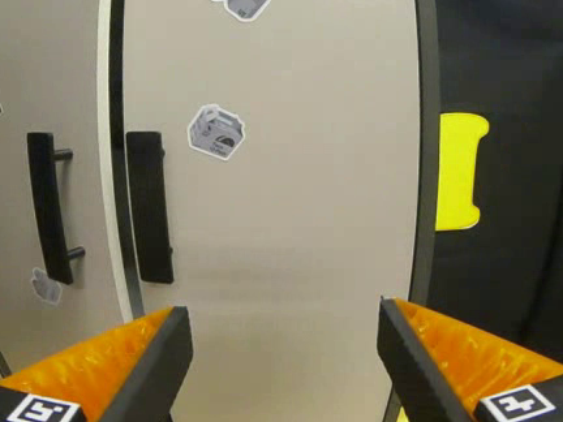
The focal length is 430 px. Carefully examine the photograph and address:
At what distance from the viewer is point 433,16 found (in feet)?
0.99

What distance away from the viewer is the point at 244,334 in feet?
1.25

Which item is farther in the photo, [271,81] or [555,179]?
[555,179]

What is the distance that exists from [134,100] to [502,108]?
37.96 inches

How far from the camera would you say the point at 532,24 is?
2.880 feet

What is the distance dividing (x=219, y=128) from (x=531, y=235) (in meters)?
1.07

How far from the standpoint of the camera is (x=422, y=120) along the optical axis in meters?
0.33

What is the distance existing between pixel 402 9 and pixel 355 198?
0.18 metres

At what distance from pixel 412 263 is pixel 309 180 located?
13.1cm

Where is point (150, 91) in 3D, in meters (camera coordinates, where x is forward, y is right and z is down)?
(0.308, -0.105, -0.104)

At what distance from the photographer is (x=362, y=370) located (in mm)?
401

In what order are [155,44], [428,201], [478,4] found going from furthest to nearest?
1. [478,4]
2. [428,201]
3. [155,44]

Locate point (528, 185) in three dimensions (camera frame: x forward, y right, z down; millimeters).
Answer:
(1007, 674, -44)

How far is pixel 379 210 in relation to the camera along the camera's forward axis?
0.35 m

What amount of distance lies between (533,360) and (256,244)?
0.27m

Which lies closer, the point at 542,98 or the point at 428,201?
the point at 428,201

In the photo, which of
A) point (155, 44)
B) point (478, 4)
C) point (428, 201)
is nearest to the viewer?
point (155, 44)

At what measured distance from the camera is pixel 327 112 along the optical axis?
318 millimetres

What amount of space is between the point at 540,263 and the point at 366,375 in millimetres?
950

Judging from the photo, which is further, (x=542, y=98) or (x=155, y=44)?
(x=542, y=98)

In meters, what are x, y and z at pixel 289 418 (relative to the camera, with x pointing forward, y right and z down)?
(0.424, 0.010, 0.272)

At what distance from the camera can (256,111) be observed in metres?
0.32

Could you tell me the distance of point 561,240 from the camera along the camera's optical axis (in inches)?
39.84
